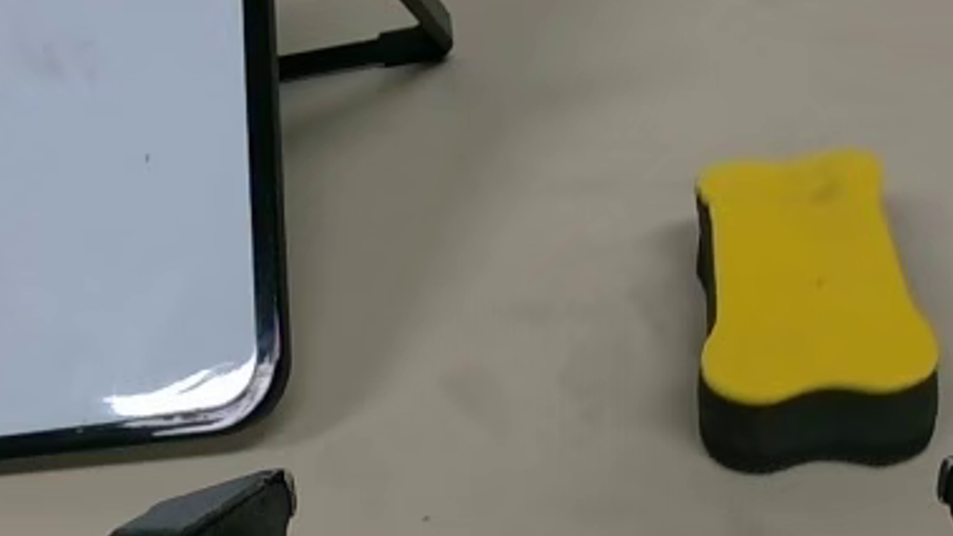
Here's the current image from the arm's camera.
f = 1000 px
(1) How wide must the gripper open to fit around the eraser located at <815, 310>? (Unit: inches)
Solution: 1.3in
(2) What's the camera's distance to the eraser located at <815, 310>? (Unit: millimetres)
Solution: 157mm
